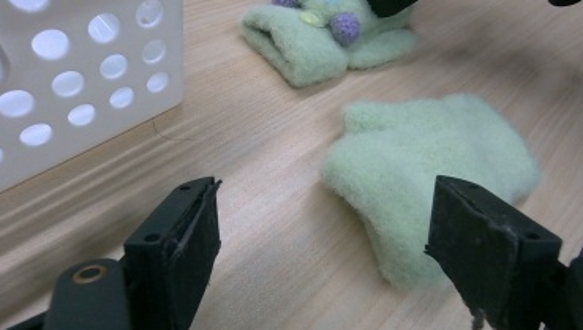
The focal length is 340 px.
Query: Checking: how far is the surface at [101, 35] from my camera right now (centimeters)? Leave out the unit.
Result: 10.3
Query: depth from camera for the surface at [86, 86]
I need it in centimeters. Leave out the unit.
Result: 11.3
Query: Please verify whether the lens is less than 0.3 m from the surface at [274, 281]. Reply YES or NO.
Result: YES.
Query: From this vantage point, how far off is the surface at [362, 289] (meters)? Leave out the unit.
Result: 0.130
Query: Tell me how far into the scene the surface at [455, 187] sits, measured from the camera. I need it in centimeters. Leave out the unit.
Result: 8.7
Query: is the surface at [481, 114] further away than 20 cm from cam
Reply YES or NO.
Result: NO.
